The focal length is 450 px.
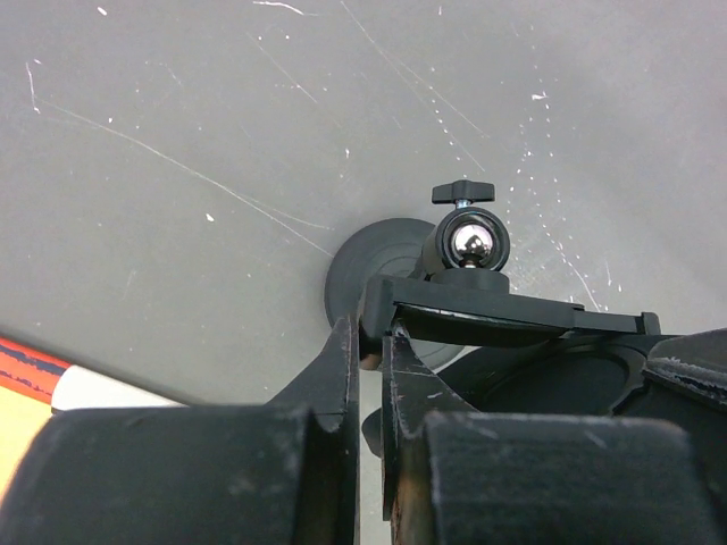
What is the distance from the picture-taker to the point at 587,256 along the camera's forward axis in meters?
0.339

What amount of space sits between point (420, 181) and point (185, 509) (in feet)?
1.065

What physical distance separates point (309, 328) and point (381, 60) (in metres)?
0.217

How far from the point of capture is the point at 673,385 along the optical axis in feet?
0.327

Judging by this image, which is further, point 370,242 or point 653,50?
point 653,50

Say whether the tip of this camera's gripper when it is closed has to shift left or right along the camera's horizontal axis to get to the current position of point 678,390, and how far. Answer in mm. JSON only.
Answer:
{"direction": "right", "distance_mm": 68}

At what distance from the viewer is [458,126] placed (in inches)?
13.65

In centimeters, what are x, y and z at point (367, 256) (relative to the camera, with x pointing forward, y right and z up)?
(31.9, -0.1, 1.2)

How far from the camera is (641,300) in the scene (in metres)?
0.338

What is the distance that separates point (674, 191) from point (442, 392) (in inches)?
14.26

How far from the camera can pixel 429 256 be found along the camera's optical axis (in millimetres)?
158

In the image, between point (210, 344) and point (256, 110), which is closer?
point (210, 344)

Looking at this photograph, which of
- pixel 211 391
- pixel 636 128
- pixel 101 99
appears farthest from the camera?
pixel 636 128

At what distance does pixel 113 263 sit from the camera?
1.037ft

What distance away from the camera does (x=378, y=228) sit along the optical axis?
1.066 feet

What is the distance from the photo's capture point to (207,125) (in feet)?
1.096

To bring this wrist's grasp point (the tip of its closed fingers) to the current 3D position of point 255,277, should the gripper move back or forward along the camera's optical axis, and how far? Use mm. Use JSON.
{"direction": "forward", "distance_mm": 172}

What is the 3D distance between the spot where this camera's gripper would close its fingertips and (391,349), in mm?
36

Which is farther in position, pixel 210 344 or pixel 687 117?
pixel 687 117

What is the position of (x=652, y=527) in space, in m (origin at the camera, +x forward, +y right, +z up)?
(0.029, 0.019, -0.017)

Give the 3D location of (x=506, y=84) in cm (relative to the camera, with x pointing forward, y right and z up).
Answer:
(35.4, 11.0, 15.2)

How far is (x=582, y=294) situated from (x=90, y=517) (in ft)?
1.163

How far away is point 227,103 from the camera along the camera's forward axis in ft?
1.107

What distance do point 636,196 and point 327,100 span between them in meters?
0.255

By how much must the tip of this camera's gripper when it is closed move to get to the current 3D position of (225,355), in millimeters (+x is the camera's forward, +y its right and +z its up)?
(163, -102, -39)

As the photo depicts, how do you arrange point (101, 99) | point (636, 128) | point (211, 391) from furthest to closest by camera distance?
point (636, 128), point (101, 99), point (211, 391)

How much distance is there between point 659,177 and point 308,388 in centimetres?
37.3
